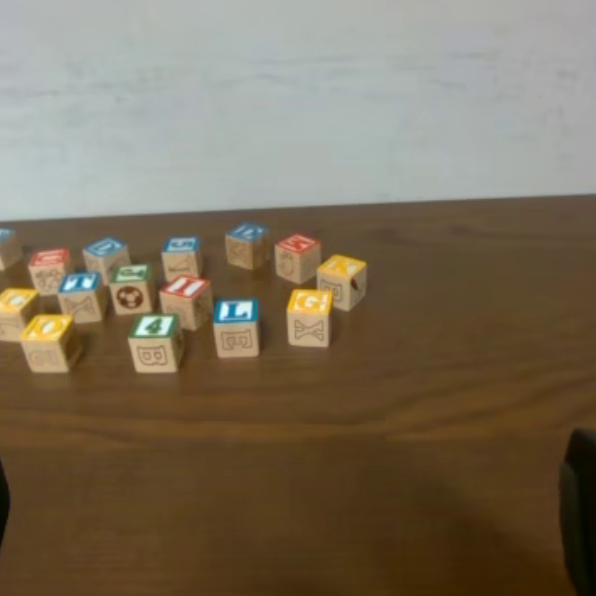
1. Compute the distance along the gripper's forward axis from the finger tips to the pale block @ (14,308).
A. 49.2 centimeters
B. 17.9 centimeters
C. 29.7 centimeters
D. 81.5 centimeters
C. 29.7 centimeters
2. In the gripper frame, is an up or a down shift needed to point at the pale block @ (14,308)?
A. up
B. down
B. down
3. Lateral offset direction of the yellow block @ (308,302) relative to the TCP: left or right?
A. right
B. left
A. right
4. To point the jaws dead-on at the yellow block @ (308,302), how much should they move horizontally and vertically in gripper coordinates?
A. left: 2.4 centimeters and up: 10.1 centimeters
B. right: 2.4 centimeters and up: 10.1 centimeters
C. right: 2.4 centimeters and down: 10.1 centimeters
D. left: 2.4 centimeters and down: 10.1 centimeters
C. right: 2.4 centimeters and down: 10.1 centimeters
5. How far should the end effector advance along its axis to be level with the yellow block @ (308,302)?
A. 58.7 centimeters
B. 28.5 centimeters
B. 28.5 centimeters
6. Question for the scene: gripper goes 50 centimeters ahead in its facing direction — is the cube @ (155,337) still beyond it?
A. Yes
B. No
B. No
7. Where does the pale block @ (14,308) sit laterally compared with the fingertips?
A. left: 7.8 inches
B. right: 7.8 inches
A. left: 7.8 inches
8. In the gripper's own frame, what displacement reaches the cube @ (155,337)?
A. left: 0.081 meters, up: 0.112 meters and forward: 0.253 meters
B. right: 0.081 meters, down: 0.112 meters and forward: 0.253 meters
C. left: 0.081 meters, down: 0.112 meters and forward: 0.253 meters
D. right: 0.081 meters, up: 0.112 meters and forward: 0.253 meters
C. left: 0.081 meters, down: 0.112 meters and forward: 0.253 meters
